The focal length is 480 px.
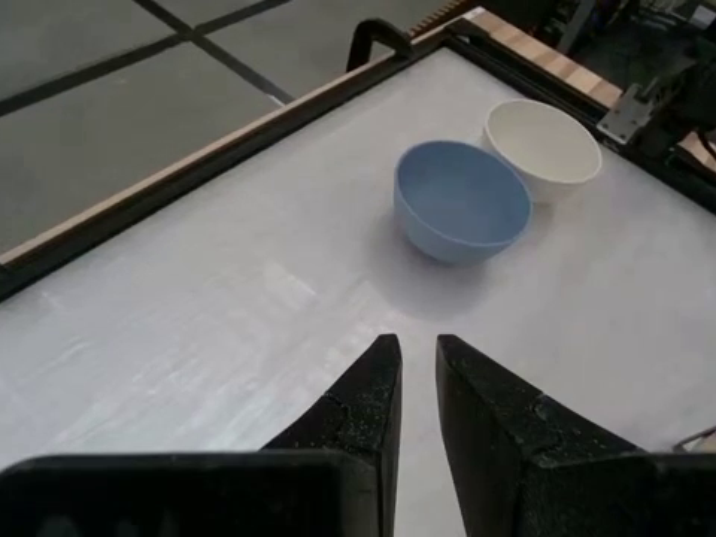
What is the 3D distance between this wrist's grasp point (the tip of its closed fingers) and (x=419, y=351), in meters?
0.37

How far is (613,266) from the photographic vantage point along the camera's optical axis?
60.4cm

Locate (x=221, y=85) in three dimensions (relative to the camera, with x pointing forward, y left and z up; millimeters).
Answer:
(2124, 592, 795)

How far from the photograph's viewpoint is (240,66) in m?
2.23

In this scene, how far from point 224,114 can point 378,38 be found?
54.87 inches

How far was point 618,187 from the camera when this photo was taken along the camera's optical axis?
70.6 cm

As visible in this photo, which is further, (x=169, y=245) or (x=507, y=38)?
(x=507, y=38)

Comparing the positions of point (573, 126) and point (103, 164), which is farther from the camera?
point (103, 164)

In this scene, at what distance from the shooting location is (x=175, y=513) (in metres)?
0.04

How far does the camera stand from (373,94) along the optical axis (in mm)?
710

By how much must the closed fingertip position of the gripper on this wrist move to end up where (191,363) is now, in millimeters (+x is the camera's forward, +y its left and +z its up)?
(312, 157, -62)

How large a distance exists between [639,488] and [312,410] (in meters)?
0.04

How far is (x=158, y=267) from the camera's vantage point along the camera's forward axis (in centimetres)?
46.9

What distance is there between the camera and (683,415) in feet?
1.61

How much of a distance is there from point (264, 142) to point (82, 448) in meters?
0.38

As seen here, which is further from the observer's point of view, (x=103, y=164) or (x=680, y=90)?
(x=103, y=164)

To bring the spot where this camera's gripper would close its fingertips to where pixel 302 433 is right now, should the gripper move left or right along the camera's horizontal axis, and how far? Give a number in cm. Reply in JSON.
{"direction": "left", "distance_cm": 2.1}

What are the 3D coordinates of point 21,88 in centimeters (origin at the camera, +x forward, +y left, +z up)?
(185.6, 126.9, 67.9)

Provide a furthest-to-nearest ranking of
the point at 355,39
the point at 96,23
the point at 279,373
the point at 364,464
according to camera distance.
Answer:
1. the point at 96,23
2. the point at 355,39
3. the point at 279,373
4. the point at 364,464

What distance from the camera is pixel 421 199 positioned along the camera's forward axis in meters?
0.56

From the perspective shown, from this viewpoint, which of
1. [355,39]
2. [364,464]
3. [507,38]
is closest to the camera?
[364,464]

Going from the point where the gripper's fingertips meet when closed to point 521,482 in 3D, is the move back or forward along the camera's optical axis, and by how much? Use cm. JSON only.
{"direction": "back", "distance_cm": 4.9}

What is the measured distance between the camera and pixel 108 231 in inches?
18.62

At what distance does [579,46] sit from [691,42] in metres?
1.17

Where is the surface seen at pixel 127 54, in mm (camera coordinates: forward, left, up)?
(2113, 993, 924)

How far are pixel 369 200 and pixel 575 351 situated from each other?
0.29m

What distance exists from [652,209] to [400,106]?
15.76 inches
